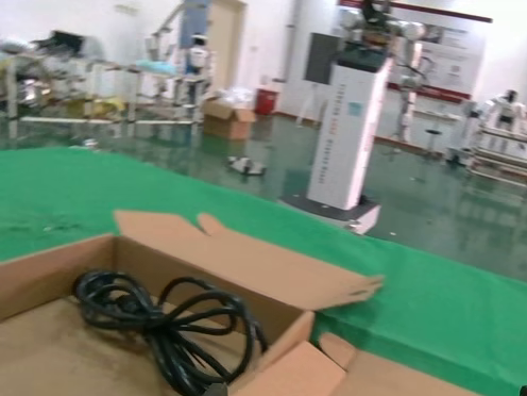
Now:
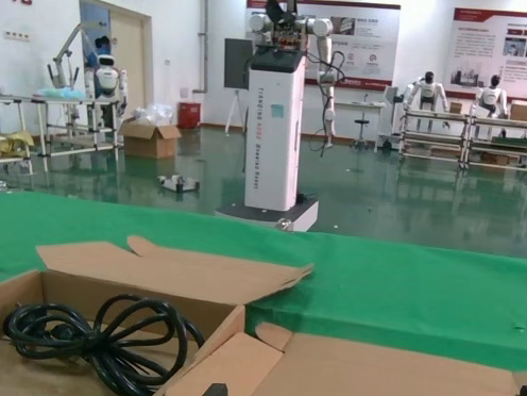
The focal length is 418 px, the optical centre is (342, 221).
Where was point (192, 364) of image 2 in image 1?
[255, 371]
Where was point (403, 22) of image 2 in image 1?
[492, 37]
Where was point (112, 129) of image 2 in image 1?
[193, 105]
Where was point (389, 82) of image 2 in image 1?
[468, 96]
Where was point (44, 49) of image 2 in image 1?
[146, 24]
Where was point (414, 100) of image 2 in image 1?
[492, 118]
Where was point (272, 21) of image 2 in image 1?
[365, 19]
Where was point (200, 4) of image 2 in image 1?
out of view
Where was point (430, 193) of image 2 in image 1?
[493, 215]
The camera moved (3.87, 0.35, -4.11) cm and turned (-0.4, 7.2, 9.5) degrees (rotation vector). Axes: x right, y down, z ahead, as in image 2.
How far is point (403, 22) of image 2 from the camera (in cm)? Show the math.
Match in image 1: (492, 37)
Lens distortion: small
With the camera's turn undone = (492, 37) rotated by (0.4, -7.2, -9.5) degrees = (404, 22)
Shift in x = 404 - 403 = 1 px, too small to triangulate
Estimated depth ~ 627.7 cm
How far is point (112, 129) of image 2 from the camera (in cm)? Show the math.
Match in image 1: (193, 105)
Lens distortion: small
With the camera's turn undone = (193, 105) rotated by (0.4, -7.2, -9.5) degrees = (112, 127)
Shift in y = 127 - 129 = -2 px, too small to triangulate
Estimated depth ~ 522.6 cm
